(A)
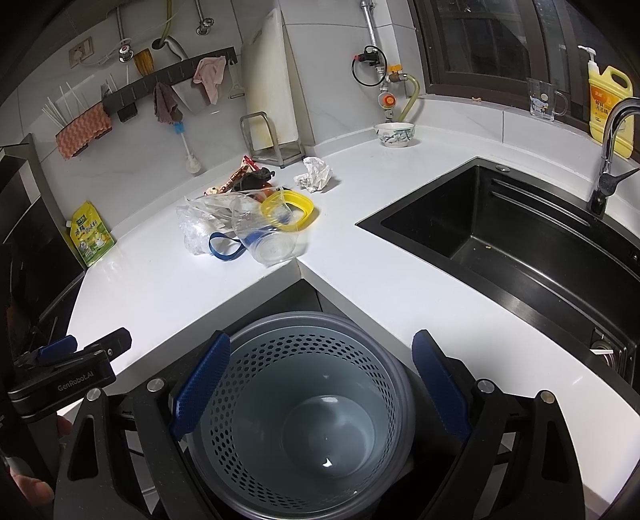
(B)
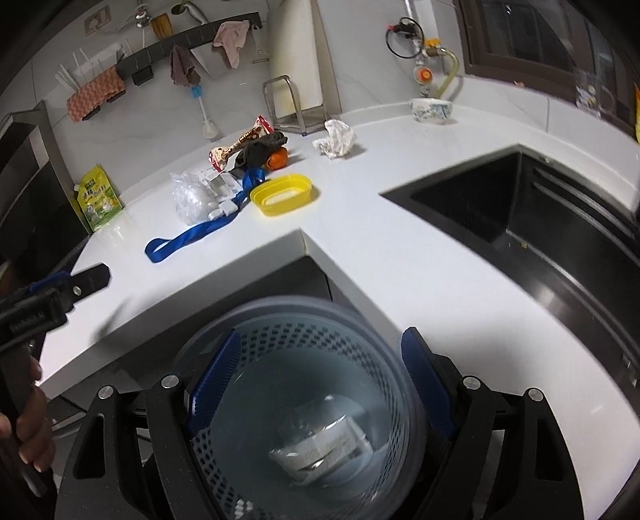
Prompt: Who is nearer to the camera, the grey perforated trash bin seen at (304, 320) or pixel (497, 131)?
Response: the grey perforated trash bin seen at (304, 320)

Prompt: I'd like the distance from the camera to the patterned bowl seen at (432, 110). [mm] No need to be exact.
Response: 434mm

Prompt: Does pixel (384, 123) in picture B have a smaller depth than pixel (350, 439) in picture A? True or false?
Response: false

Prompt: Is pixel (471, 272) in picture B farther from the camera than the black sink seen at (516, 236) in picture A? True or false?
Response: false

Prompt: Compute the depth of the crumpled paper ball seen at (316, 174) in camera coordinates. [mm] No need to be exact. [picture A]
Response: 425mm

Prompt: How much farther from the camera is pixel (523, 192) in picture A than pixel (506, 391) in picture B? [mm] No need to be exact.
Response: 279mm

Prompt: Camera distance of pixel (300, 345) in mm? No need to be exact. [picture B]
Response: 308mm

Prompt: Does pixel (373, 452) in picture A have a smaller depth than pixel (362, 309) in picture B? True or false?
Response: false

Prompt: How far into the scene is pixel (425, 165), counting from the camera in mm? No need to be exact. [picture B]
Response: 301mm

